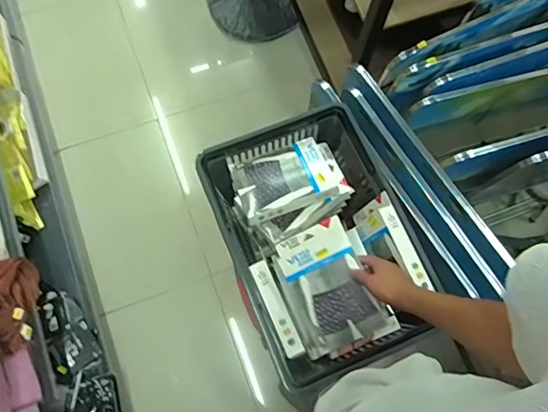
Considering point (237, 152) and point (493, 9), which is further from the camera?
point (493, 9)

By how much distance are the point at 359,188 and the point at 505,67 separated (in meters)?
0.48

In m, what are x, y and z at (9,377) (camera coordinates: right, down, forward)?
(-0.546, 0.355, 0.974)

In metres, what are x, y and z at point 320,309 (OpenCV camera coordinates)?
(0.082, 0.181, 0.825)

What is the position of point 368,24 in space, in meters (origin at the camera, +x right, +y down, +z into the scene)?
(0.263, -0.506, 1.316)

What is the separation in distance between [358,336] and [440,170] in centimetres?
41.2

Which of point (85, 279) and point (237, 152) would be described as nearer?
point (237, 152)

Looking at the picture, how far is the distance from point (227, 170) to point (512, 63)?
2.461 ft

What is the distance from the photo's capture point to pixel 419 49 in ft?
3.73

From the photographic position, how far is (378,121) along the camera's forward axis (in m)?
1.02

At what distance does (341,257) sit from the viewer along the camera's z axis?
84.0 centimetres

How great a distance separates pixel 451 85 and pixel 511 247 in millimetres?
452

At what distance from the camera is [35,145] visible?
1.60 metres

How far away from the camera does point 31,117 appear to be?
1643 mm

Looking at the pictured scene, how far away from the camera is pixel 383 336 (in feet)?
2.83

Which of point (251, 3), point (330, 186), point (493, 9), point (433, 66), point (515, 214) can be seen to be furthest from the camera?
point (251, 3)

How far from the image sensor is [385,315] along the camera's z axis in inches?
31.48

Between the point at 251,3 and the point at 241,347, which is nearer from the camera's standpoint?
the point at 241,347

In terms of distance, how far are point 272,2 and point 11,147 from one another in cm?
115.2

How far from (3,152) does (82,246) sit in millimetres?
381

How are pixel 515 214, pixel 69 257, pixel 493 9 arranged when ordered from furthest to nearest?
pixel 515 214, pixel 69 257, pixel 493 9

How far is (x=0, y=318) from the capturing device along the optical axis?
3.313ft

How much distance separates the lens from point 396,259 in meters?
0.86
